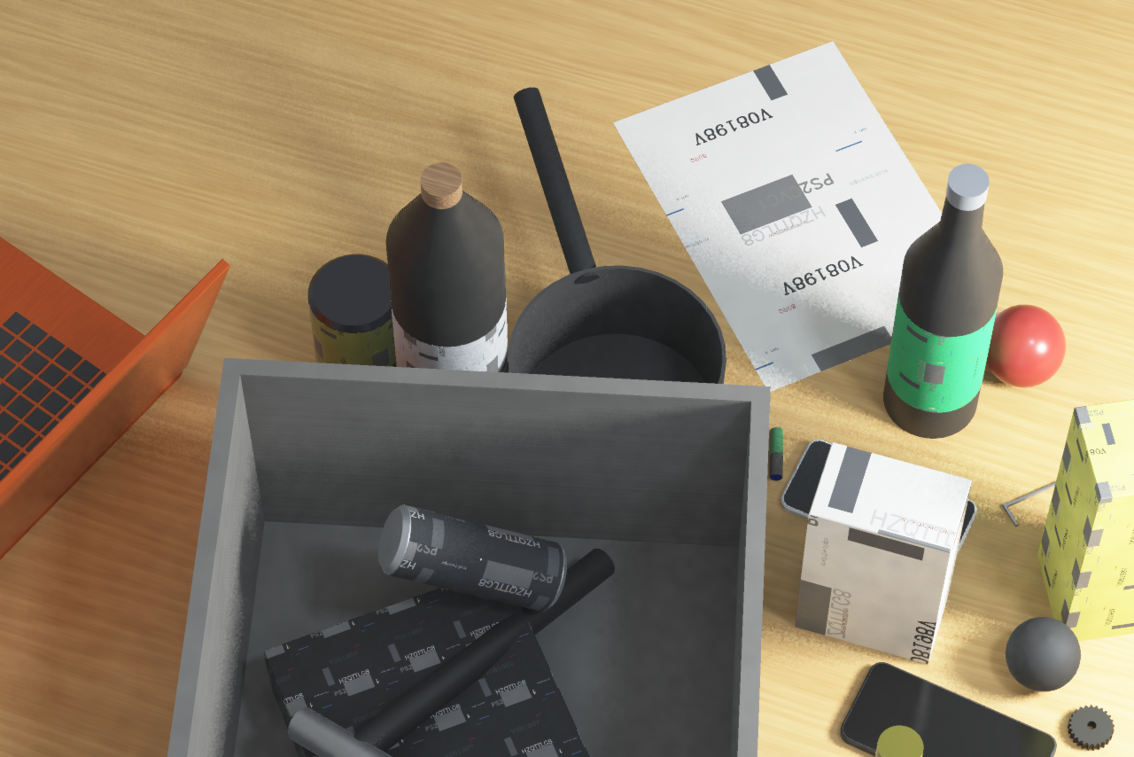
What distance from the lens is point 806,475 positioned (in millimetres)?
2551

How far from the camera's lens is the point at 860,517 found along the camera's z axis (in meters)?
2.337

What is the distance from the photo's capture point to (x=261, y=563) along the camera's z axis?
2.516 metres

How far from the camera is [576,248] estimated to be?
2.558m

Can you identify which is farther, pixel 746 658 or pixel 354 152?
pixel 354 152

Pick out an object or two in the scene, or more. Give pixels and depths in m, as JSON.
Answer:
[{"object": "phone", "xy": [936, 720], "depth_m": 2.437}, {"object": "bottle", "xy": [944, 316], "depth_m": 2.428}]

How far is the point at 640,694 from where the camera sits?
2455 mm

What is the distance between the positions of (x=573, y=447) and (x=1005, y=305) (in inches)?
17.33

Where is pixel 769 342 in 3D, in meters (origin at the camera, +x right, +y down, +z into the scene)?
(0.165, -0.029, 2.626)

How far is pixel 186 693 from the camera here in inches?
87.19

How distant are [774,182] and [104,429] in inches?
24.16

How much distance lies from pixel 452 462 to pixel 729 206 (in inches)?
15.74

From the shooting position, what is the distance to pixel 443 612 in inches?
95.68

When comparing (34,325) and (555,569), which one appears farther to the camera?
(34,325)

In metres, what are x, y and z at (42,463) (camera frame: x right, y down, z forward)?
(-0.382, 0.062, 2.348)

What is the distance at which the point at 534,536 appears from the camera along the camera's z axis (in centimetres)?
252.8

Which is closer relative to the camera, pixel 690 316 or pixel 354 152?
pixel 690 316

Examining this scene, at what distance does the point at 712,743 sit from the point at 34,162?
780 mm
